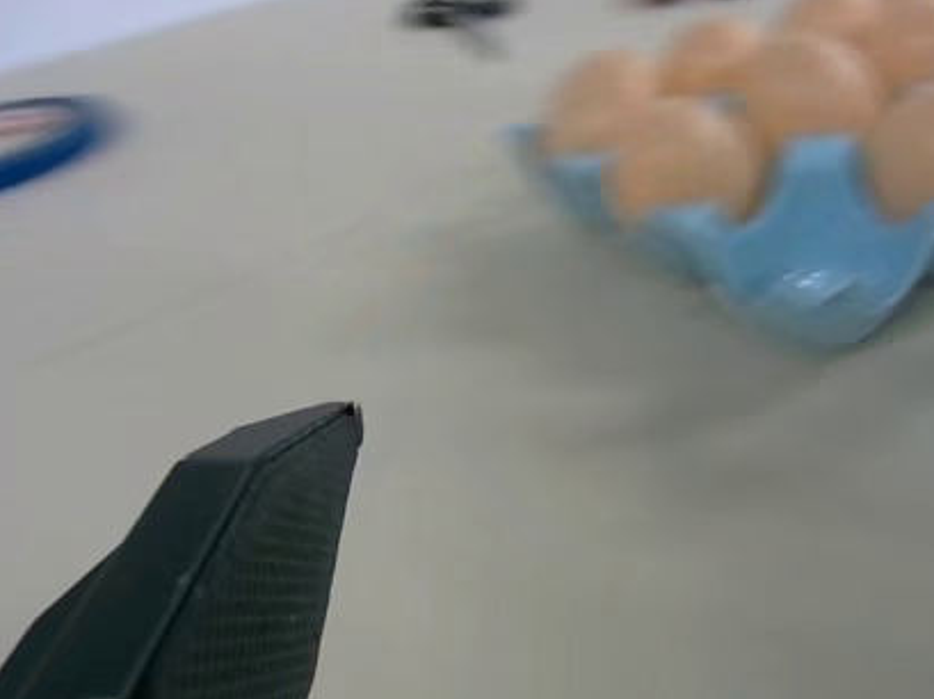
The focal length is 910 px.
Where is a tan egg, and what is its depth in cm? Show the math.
Position in the image: (683, 151)
Endpoints: (614, 162), (760, 156)
Span in the image = sqrt((760 - 614)^2 + (162 - 156)^2) = 146 px
Physical span: about 3.7 cm
Depth = focal length * physical span / span in the image = 910 * 3.7 / 146 = 23.1 cm
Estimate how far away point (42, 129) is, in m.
0.399
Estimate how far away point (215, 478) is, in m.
0.073
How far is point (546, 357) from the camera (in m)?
0.206
